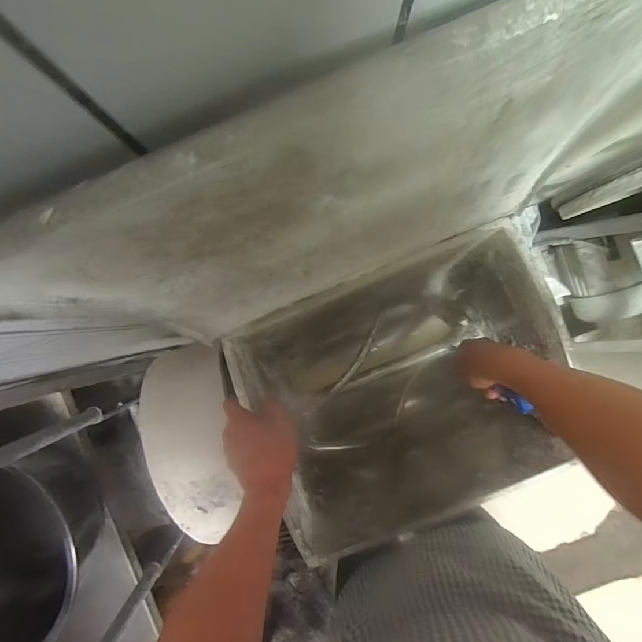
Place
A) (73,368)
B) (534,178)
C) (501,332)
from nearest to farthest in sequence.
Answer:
(534,178)
(501,332)
(73,368)

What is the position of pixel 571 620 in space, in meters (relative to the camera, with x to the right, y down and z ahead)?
(0.284, 0.339, 0.398)

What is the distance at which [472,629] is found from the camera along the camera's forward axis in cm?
34.5

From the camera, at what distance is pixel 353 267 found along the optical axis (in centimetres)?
40.9

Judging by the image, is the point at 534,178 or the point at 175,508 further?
the point at 175,508

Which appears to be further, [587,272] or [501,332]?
[587,272]

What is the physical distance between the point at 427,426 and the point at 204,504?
1.264 ft

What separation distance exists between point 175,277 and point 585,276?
0.98 meters

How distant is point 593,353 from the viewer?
35.60 inches

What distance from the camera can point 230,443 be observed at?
16.16 inches

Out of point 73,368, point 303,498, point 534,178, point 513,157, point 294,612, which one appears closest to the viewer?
point 513,157

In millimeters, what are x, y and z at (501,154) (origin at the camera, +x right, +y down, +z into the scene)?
(146, -135, 285)

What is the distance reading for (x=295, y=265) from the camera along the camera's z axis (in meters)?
0.34

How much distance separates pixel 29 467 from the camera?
0.51 metres

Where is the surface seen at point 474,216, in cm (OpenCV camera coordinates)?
(18.0, -12.3, 41.3)

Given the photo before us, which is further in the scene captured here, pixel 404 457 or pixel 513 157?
pixel 404 457

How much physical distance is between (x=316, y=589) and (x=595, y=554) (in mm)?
934

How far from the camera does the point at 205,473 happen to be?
514 millimetres

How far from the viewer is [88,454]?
61.3 cm

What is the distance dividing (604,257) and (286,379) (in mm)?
799

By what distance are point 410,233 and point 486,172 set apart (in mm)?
94

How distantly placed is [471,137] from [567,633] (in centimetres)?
51.2

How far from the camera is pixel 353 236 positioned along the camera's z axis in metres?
0.33
